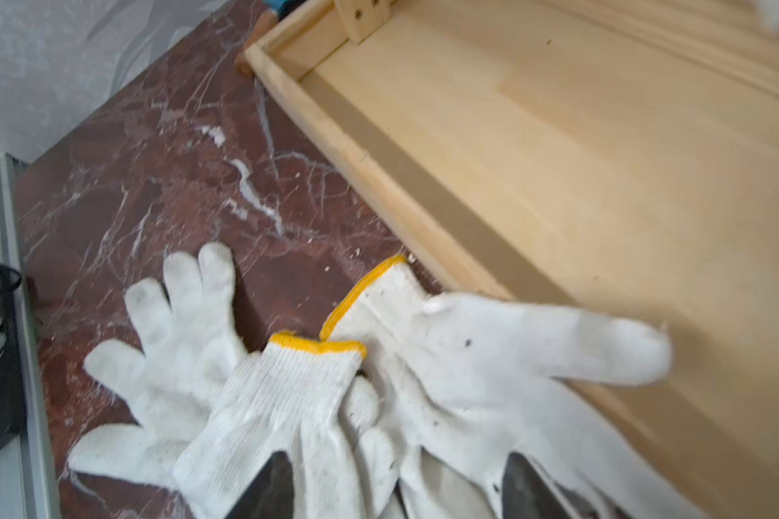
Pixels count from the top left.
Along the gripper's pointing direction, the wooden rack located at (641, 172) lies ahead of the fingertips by 18.2cm.
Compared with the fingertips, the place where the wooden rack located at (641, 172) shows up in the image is higher.
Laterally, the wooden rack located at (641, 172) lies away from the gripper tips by 15.2cm to the right.
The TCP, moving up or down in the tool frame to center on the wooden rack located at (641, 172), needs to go 0.8cm up.
